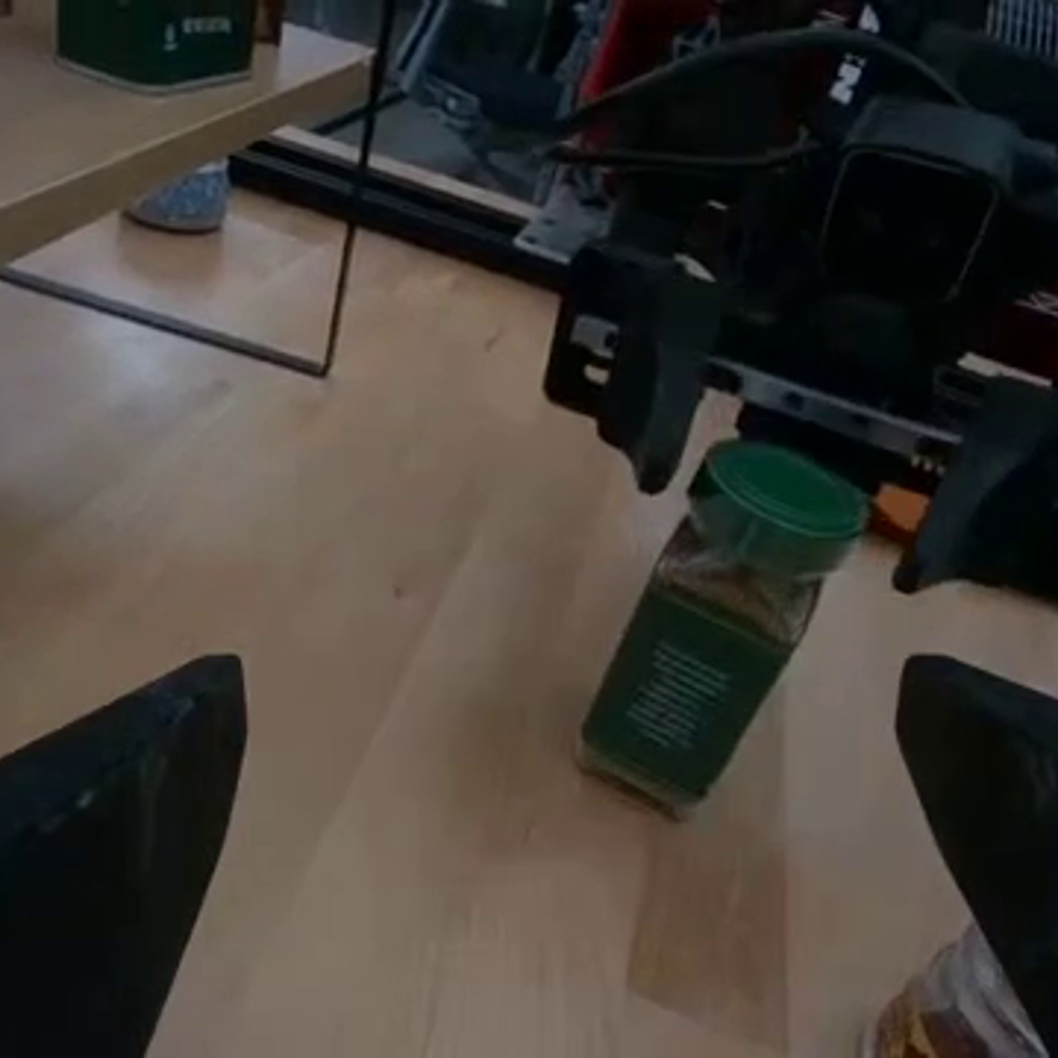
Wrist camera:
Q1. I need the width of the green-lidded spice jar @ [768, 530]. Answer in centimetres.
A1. 4.1

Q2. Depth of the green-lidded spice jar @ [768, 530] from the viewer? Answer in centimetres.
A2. 23.5

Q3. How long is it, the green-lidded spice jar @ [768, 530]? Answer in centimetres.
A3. 11.0

